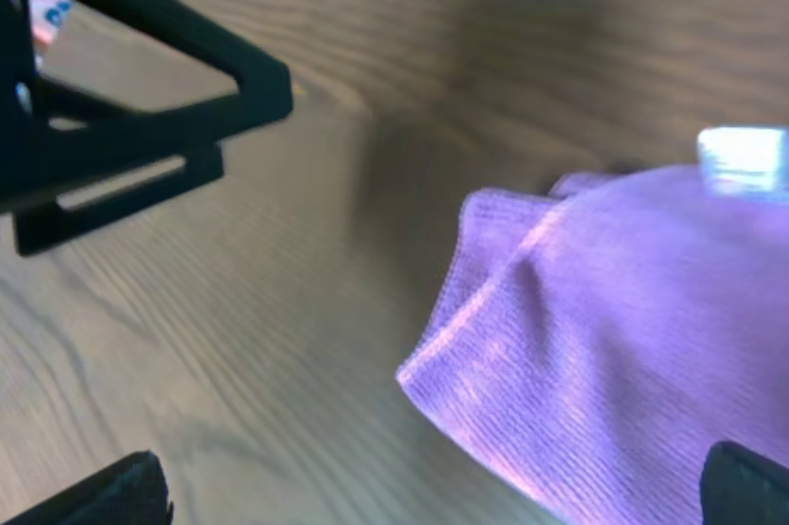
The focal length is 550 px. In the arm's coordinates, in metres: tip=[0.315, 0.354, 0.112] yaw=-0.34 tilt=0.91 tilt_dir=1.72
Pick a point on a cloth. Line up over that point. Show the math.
Cloth: pixel (670, 318)
Spot straight below the gripper: (559, 489)
Gap right in the picture ≈ 0.036 m
Gap up in the picture ≈ 0.046 m
Picture right, in the arm's axes = (cos(yaw), sin(yaw)) = (cos(-0.34), sin(-0.34)) = (0.943, -0.333)
Picture up, in the arm's axes = (-sin(yaw), cos(yaw)) = (0.333, 0.943)
Move = gap right × picture right + gap up × picture up = 0.036 × (0.943, -0.333) + 0.046 × (0.333, 0.943) = (0.049, 0.031) m
Target = tip + move = (0.315, 0.354) + (0.049, 0.031) = (0.364, 0.385) m
Distance to move = √(0.049² + 0.031²) = 0.058 m
Already lined up (within 0.02 m)? 0.058 ≥ 0.02, so no
